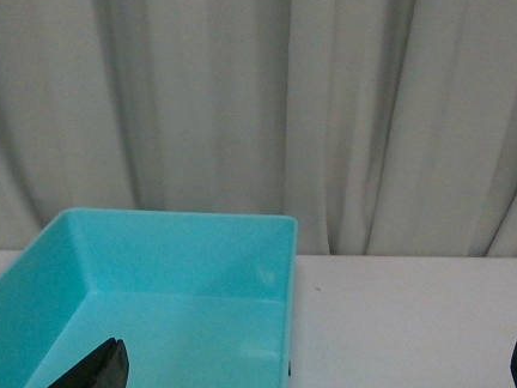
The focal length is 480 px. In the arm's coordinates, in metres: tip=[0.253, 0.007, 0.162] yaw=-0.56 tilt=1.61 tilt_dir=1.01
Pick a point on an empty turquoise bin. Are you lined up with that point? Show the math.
Empty turquoise bin: pixel (67, 248)
Where the gripper would land, going straight down: below the image
Gap right in the image ≈ -0.210 m
Gap up in the image ≈ 0.354 m
Image right, in the arm's axes = (cos(yaw), sin(yaw)) = (cos(-0.56), sin(-0.56)) = (0.847, -0.531)
Image up, in the arm's axes = (-sin(yaw), cos(yaw)) = (0.531, 0.847)
Move = gap right × image right + gap up × image up = -0.210 × (0.847, -0.531) + 0.354 × (0.531, 0.847) = (0.010, 0.411) m
Goal = tip + move = (0.253, 0.007) + (0.010, 0.411) = (0.263, 0.418) m
Length of the move = √(0.010² + 0.411²) = 0.411 m
Lined up (within 0.02 m)? 0.411 ≥ 0.02, so no
